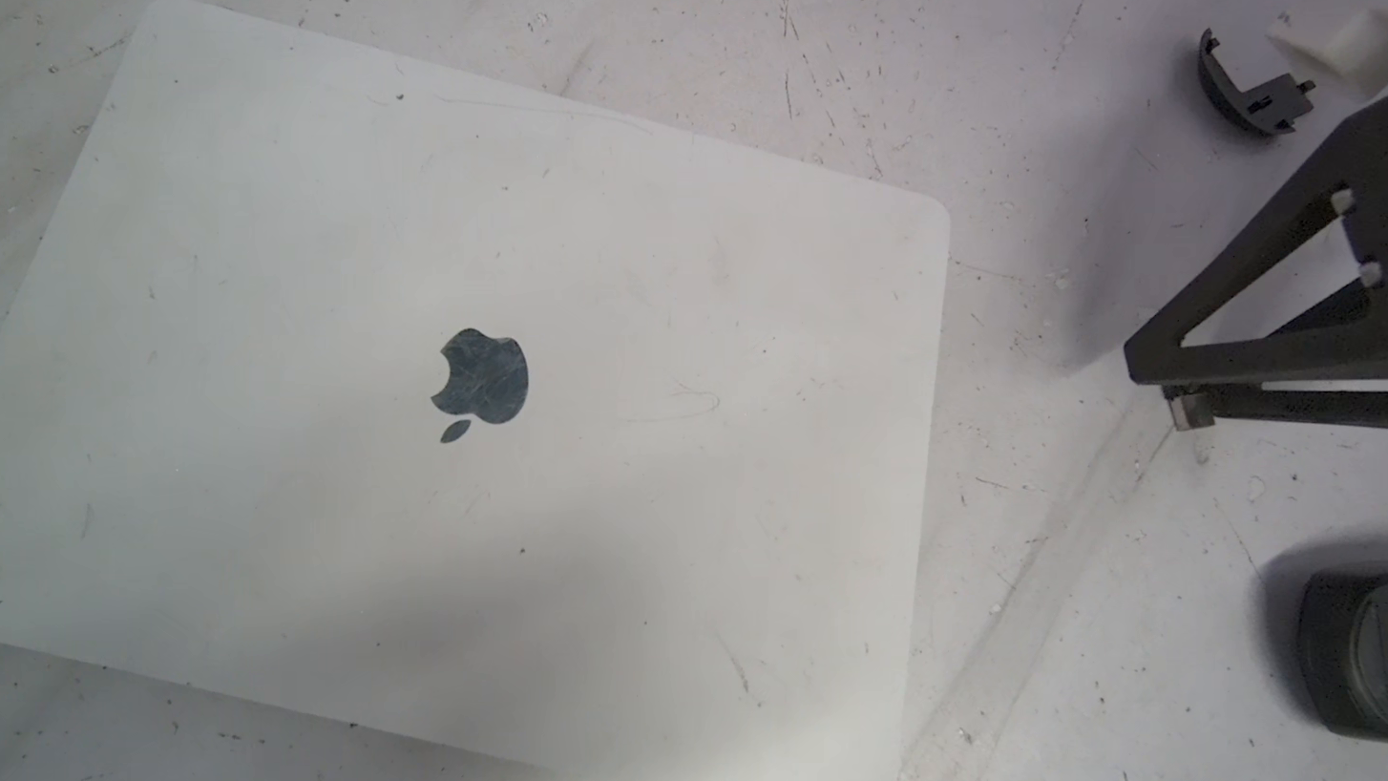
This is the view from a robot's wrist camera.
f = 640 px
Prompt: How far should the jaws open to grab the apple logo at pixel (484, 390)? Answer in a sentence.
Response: To grasp the apple logo at pixel (484, 390), the gripper must open about 1.0 in.

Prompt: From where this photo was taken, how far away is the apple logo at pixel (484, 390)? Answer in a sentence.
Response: The apple logo at pixel (484, 390) sits 8.3 in from the camera.

